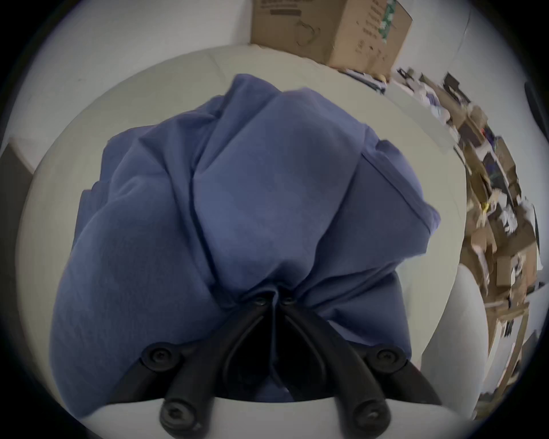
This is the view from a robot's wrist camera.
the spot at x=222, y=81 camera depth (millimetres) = 210
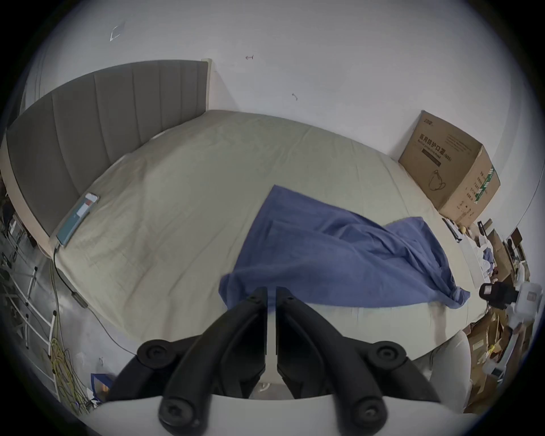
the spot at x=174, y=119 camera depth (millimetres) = 599
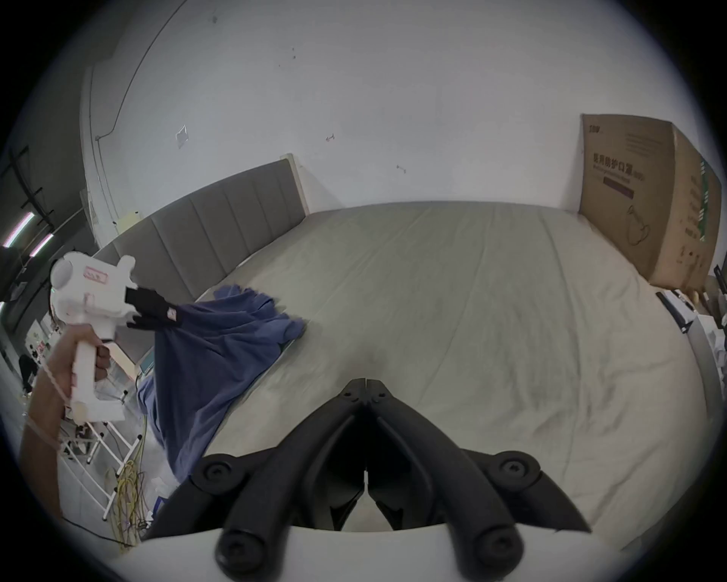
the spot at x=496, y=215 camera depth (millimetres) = 683
